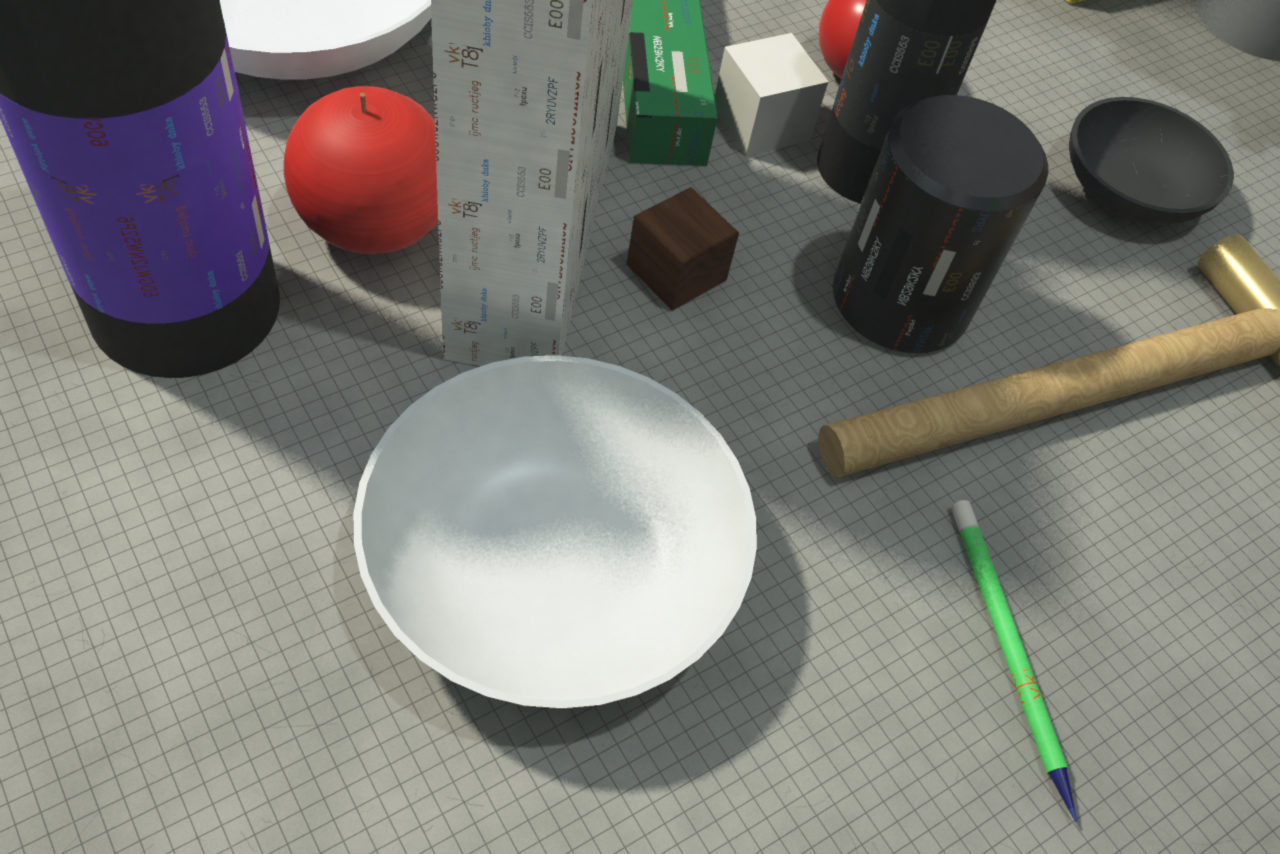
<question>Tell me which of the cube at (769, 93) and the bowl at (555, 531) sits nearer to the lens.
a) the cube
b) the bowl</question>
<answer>b</answer>
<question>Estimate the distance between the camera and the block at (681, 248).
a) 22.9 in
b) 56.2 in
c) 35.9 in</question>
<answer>a</answer>
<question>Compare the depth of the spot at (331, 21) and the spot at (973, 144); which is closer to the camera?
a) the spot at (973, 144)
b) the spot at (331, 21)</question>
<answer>a</answer>
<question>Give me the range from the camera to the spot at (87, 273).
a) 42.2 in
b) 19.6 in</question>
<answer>b</answer>
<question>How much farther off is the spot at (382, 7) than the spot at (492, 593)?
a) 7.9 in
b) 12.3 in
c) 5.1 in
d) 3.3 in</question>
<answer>a</answer>
